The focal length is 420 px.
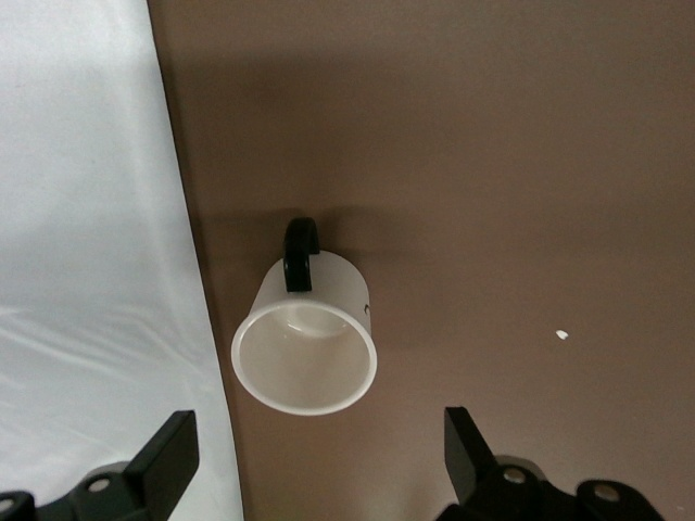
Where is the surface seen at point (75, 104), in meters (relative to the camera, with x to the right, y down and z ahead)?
(-0.193, -0.111, 0.292)

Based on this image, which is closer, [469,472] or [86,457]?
[469,472]

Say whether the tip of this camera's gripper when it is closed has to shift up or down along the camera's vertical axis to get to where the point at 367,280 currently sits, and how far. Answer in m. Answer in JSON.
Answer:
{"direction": "up", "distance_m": 0.044}

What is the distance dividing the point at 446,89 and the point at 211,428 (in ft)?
1.264

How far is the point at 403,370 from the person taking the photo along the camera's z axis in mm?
392

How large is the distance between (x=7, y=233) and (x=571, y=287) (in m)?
0.464

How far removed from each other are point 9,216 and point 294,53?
0.263 m

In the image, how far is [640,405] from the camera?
39.9 centimetres

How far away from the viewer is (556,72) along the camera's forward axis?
27.2 cm

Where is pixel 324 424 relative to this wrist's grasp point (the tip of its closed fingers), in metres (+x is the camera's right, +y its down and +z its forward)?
(-0.016, 0.106, 0.264)

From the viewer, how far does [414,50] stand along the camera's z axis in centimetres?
27.0

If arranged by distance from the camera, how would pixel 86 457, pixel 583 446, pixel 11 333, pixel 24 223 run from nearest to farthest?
pixel 24 223, pixel 11 333, pixel 583 446, pixel 86 457

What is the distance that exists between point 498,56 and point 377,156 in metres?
0.101

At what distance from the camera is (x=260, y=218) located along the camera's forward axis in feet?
1.077

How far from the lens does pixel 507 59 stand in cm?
27.0

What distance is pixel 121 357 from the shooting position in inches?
15.47

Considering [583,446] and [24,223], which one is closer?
[24,223]

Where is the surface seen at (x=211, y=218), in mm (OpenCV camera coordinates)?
(-109, -34, 329)

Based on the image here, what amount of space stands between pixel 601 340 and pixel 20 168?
493 mm

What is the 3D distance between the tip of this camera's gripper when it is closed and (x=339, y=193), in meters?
0.189

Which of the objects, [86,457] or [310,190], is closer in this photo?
[310,190]

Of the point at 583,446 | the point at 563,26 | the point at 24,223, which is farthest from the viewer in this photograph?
the point at 583,446

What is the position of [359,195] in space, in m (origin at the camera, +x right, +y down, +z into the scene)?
(0.007, -0.050, 0.316)

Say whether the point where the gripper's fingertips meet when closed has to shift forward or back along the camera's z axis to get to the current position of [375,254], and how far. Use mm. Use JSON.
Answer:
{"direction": "forward", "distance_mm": 174}

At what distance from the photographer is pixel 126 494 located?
0.100 metres

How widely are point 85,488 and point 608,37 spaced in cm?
34.1

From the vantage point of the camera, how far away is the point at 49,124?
299 millimetres
